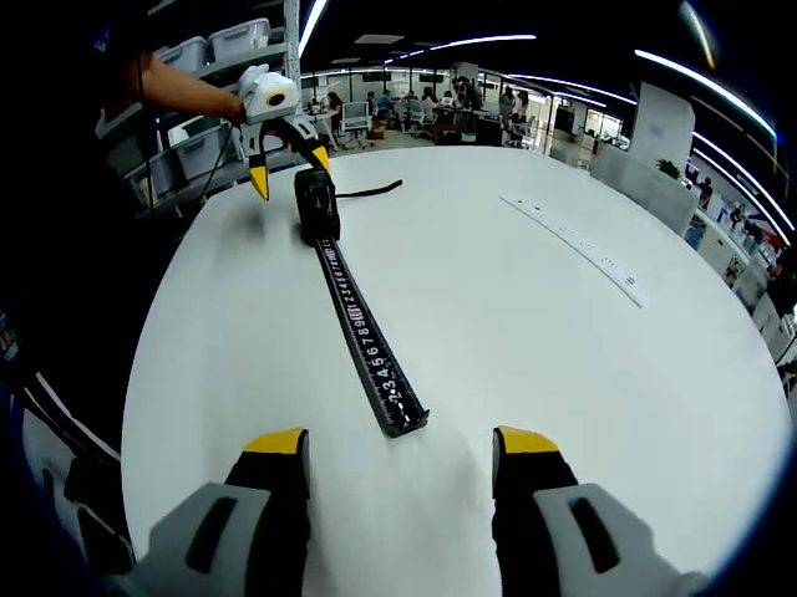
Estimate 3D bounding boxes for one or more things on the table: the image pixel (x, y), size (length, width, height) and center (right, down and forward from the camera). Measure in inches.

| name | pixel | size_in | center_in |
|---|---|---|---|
| black tape measure | [395, 404] | [10.8, 1.6, 3.0] | [-1.9, -1.2, 8.4] |

